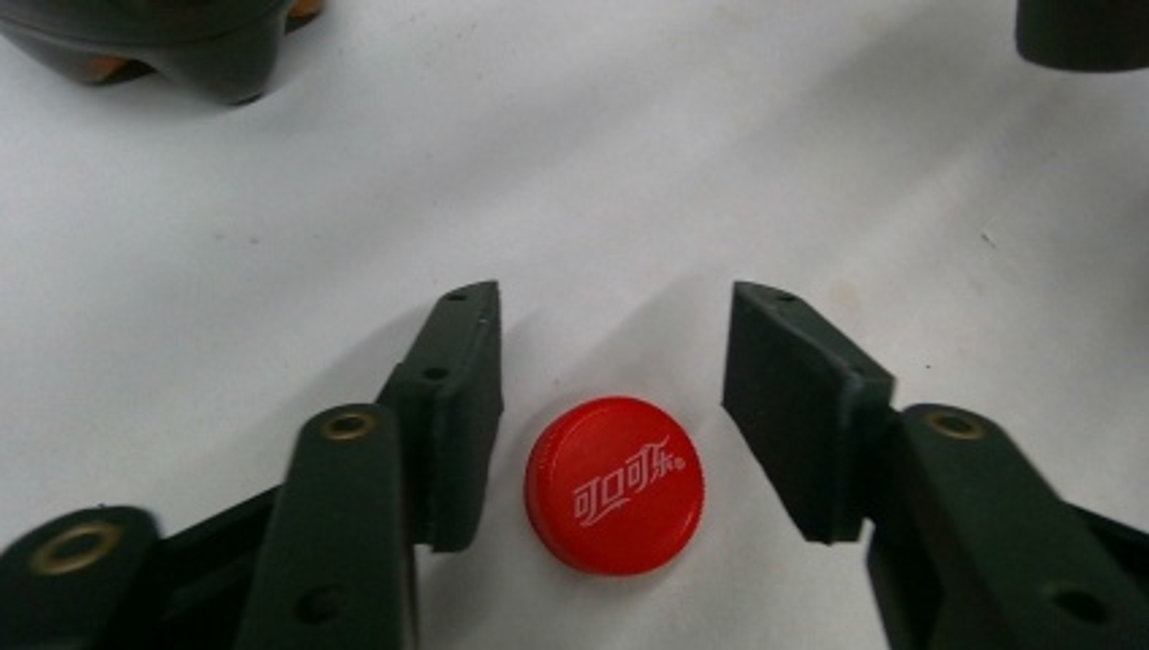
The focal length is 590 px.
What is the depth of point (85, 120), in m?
0.111
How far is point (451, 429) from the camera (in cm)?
6.9
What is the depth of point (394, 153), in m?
0.123
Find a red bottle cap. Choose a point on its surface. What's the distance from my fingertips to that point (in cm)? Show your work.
Where the fingertips would meet: at (627, 335), depth: about 11.2 cm
Red bottle cap: at (613, 486), depth: about 10.6 cm
Ahead = object depth - fingertip depth = 10.6 - 11.2 = -0.6 cm
Right of the fingertips: about -0.3 cm
Down from the fingertips: about 2.7 cm
Total distance = sqrt(ahead^2 + right^2 + down^2) = sqrt((-0.6)^2 + (-0.3)^2 + 2.7^2) = 2.8 cm
